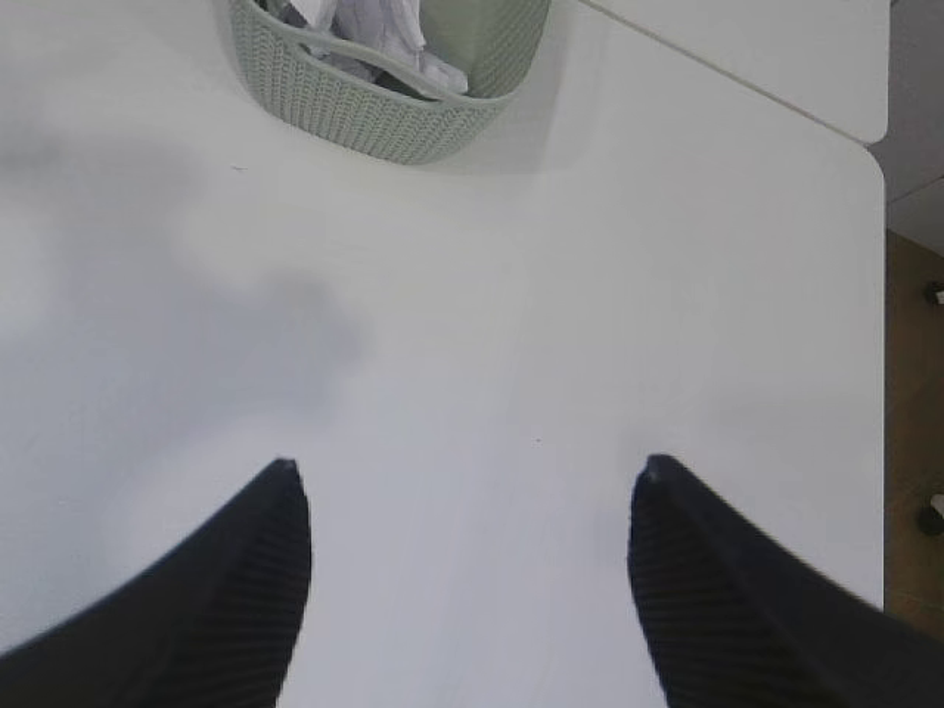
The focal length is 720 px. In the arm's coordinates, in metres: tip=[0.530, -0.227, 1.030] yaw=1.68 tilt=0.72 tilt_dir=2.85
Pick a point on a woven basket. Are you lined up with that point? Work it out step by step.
Woven basket: at (387, 118)
Where the gripper would land if lowered vertically: (291, 492)
Gap right in the picture ≈ 0.035 m
Gap up in the picture ≈ 0.182 m
Picture right, in the arm's axes = (cos(yaw), sin(yaw)) = (cos(1.68), sin(1.68)) = (-0.109, 0.994)
Picture up, in the arm's axes = (-sin(yaw), cos(yaw)) = (-0.994, -0.109)
Move = gap right × picture right + gap up × picture up = 0.035 × (-0.109, 0.994) + 0.182 × (-0.994, -0.109) = (-0.185, 0.015) m
Target = tip + move = (0.530, -0.227) + (-0.185, 0.015) = (0.345, -0.212) m
Distance to move = √((-0.185)² + 0.015²) = 0.186 m
Lined up (within 0.02 m)? 0.186 ≥ 0.02, so no
